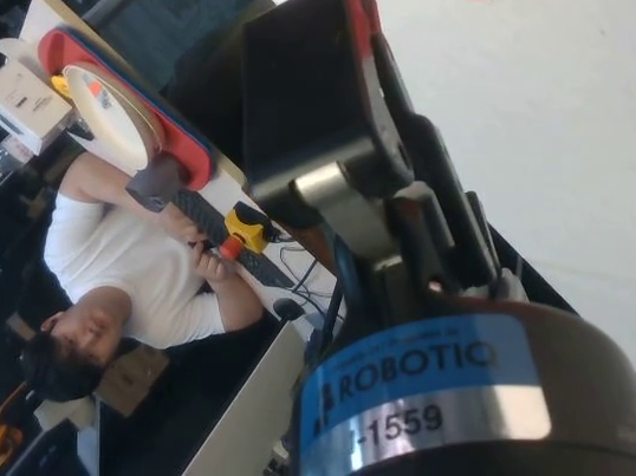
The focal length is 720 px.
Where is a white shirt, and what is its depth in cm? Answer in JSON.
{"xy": [98, 246], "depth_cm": 191.0}
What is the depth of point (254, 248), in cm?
143.3
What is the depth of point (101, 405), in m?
3.271
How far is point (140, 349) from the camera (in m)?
3.341
